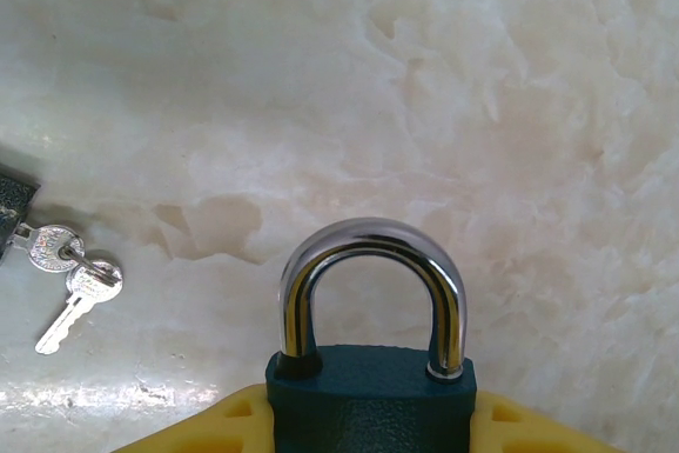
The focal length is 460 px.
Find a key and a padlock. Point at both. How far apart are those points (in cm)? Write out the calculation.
Key: pixel (42, 242), depth ~ 15.2 cm
Padlock: pixel (371, 419), depth ~ 7.7 cm
Gap across the image ~ 11.3 cm
Depth gap = 15.2 - 7.7 = 7.5 cm
Distance = sqrt(gap across the image**2 + depth gap**2) = sqrt(11.3**2 + 7.5**2) = 13.6 cm
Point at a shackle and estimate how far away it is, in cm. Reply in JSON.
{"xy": [356, 237], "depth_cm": 7.7}
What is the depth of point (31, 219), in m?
0.153
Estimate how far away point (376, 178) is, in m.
0.209
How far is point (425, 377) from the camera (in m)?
0.083
